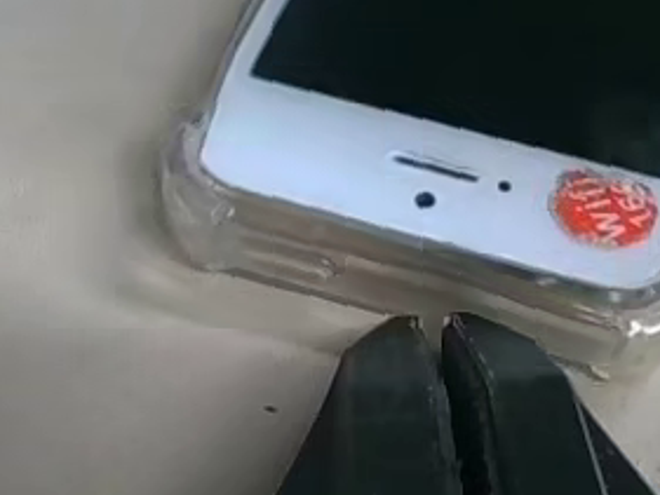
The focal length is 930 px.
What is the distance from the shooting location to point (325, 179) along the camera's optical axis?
101mm

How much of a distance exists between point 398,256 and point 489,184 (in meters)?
0.013

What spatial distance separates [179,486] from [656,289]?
0.053 meters

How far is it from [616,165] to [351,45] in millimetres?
34

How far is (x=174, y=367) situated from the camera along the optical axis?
9.8cm

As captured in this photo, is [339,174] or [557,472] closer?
[557,472]

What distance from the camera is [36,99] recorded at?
118mm

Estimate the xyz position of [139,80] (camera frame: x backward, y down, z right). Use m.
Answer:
(-0.121, -0.021, -0.024)

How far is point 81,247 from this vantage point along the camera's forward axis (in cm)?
10.6

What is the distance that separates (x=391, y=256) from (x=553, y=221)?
0.018m

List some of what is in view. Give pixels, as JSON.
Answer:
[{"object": "clear plastic phone case", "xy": [658, 322]}]

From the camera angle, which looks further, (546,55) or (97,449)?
(546,55)

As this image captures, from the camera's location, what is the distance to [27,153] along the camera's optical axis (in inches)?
4.44

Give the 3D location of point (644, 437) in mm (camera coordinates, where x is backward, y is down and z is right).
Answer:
(-96, 20, 33)

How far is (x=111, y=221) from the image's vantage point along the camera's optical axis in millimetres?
108

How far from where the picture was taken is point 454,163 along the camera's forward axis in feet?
0.339

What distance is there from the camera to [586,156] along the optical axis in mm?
104

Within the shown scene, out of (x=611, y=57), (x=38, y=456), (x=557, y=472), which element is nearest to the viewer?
(x=557, y=472)
